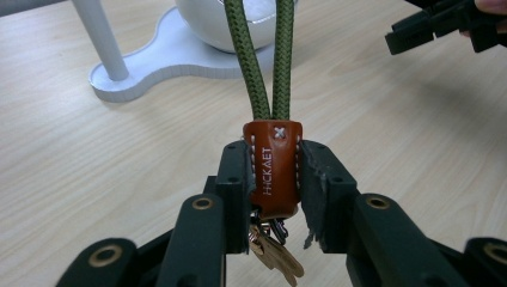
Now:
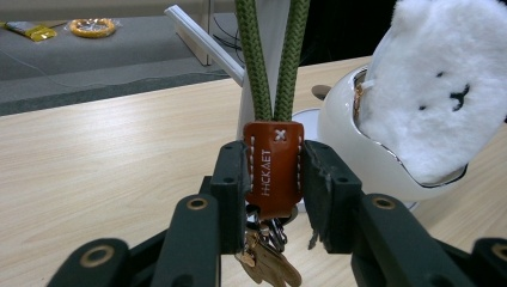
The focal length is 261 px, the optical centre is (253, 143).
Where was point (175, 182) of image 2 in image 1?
[66, 72]
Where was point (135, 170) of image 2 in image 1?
[28, 69]
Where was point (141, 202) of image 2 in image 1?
[36, 89]
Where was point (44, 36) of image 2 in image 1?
out of view
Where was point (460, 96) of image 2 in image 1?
out of view
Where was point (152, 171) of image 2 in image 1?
[45, 67]
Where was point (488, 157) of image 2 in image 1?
[356, 17]
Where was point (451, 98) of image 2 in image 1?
out of view
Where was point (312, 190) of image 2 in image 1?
on the gripper
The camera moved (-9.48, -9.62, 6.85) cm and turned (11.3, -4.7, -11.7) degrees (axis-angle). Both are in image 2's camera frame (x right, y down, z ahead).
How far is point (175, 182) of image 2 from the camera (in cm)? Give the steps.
In image 1: (66, 72)
Lens distortion: small
With the camera's turn undone = (66, 72) rotated by (-11.3, 4.7, 11.7) degrees = (115, 96)
Disparity in y = 96 - 182 = -86 px
Pixels from centre = 96 - 143 = -47 px
Depth = (focal length · move down - pixels from centre · move ahead) / disparity = (261 · (-9.62) - (-47) · 6.85) / (-86) = (-2510.82 - (-321.95)) / (-86) = -2188.87 / (-86) = 25.5 cm
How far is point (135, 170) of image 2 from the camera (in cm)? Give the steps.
In image 1: (28, 69)
Lens distortion: small
With the camera's turn undone = (28, 69) rotated by (-11.3, 4.7, 11.7) degrees = (84, 88)
Disparity in y = 88 - 170 = -82 px
Pixels from centre = 88 - 143 = -55 px
Depth = (focal length · move down - pixels from centre · move ahead) / disparity = (261 · (-9.62) - (-55) · 6.85) / (-82) = (-2510.82 - (-376.75)) / (-82) = -2134.07 / (-82) = 26.0 cm
